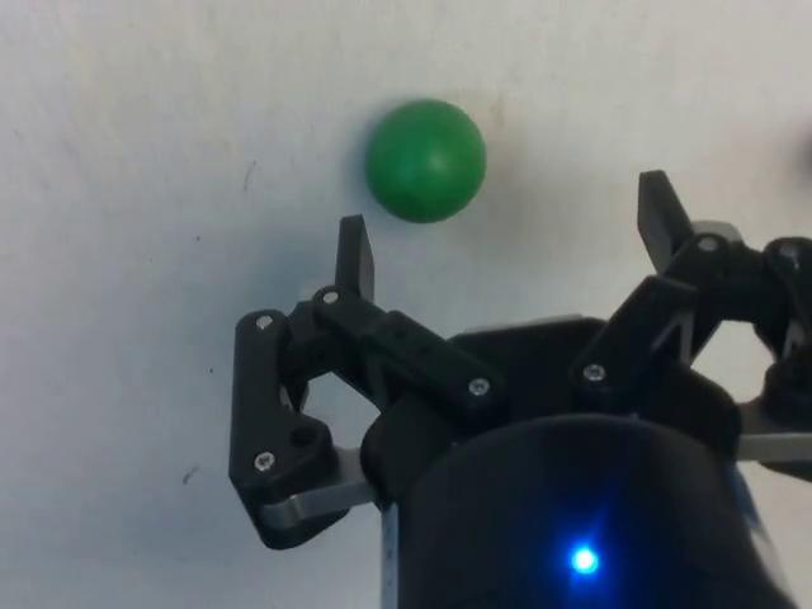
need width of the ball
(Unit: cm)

roughly 4.3 centimetres

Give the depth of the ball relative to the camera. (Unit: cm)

roughly 26.0 centimetres

